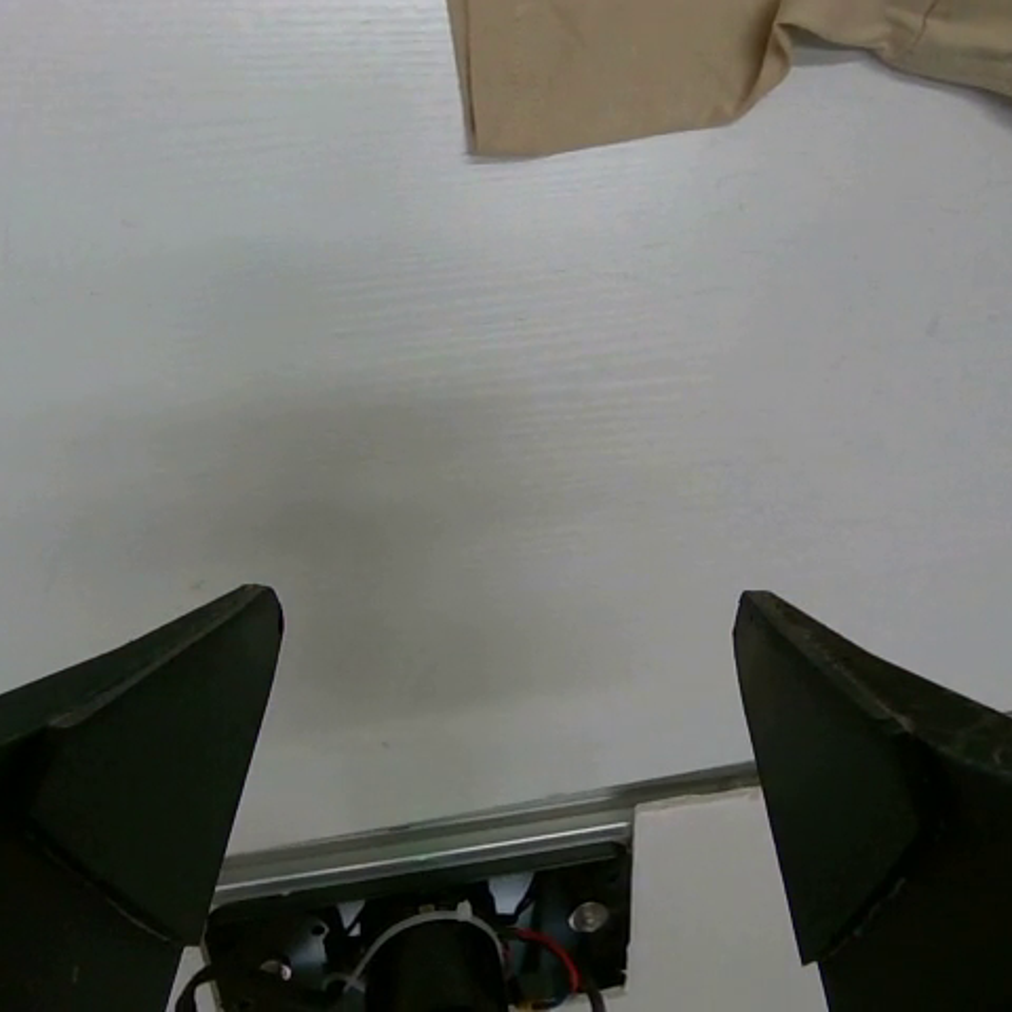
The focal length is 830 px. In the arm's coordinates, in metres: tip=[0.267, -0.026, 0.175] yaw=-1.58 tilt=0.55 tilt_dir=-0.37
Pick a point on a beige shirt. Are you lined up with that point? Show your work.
Beige shirt: pixel (612, 64)
Spot straight below the gripper: (425, 397)
Offset right in the image ≈ 0.064 m
Offset up in the image ≈ 0.109 m
Image right, in the arm's axes = (cos(yaw), sin(yaw)) = (cos(-1.58), sin(-1.58)) = (-0.009, -1.000)
Image up, in the arm's axes = (-sin(yaw), cos(yaw)) = (1.000, -0.009)
Move = offset right · image right + offset up · image up = 0.064 · (-0.009, -1.000) + 0.109 · (1.000, -0.009) = (0.108, -0.065) m
New position = tip + move = (0.267, -0.026) + (0.108, -0.065) = (0.375, -0.091) m
Distance to move = √(0.108² + (-0.065)²) = 0.126 m
Lined up (within 0.02 m)? 0.126 ≥ 0.02, so no
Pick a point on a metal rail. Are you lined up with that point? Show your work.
Metal rail: pixel (507, 812)
Spot straight below the gripper: (425, 397)
Offset right in the image ≈ 0.028 m
Offset up in the image ≈ -0.199 m
Image right, in the arm's axes = (cos(yaw), sin(yaw)) = (cos(-1.58), sin(-1.58)) = (-0.009, -1.000)
Image up, in the arm's axes = (-sin(yaw), cos(yaw)) = (1.000, -0.009)
Move = offset right · image right + offset up · image up = 0.028 · (-0.009, -1.000) + (-0.199) · (1.000, -0.009) = (-0.199, -0.026) m
New position = tip + move = (0.267, -0.026) + (-0.199, -0.026) = (0.068, -0.052) m
Distance to move = √((-0.199)² + (-0.026)²) = 0.201 m
Lined up (within 0.02 m)? 0.201 ≥ 0.02, so no
